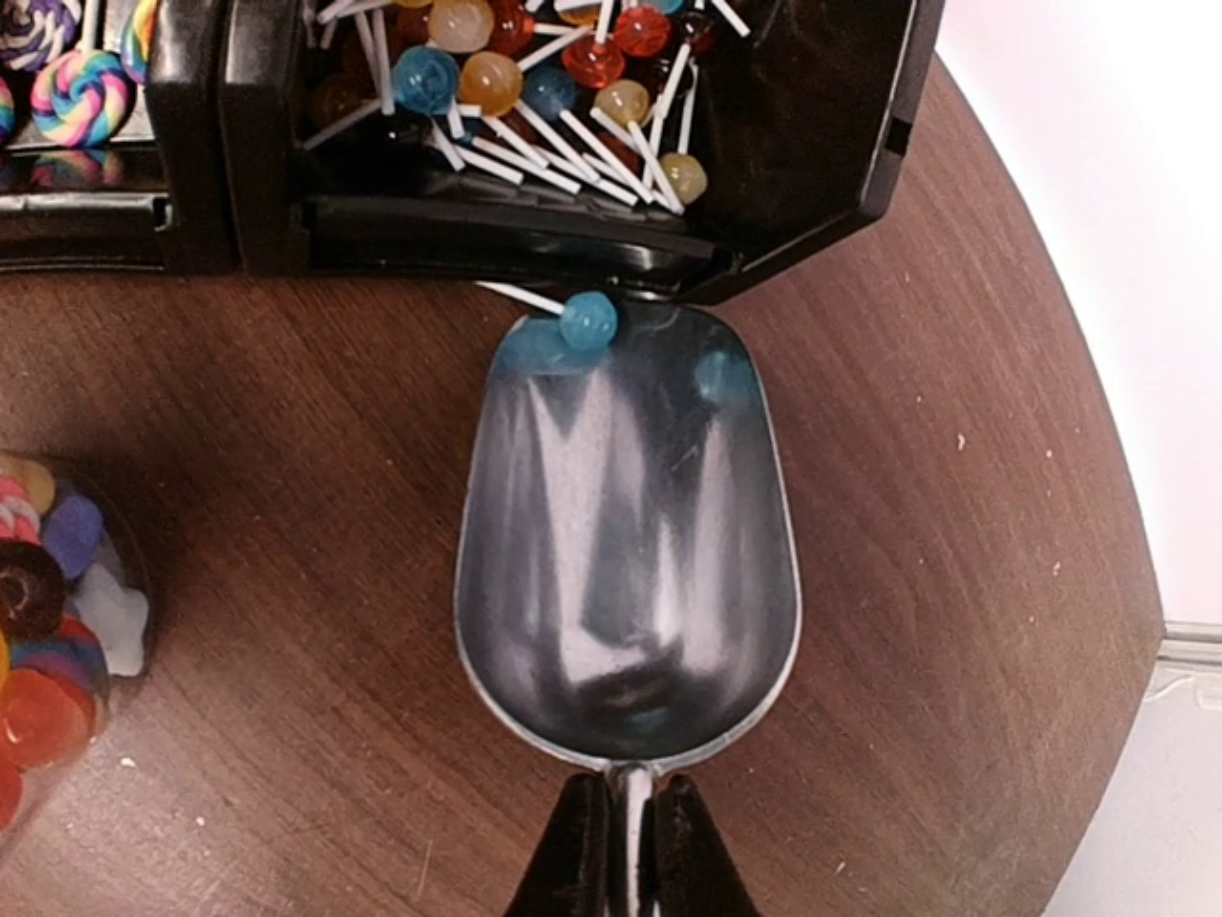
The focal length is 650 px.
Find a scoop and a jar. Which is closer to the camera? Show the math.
Scoop: pixel (631, 616), depth ≈ 11.8 cm
Jar: pixel (73, 602), depth ≈ 8.5 cm
Depths: 8.5 < 11.8
Answer: jar
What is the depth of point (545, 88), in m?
0.131
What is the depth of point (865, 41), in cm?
10.4
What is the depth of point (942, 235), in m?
0.243
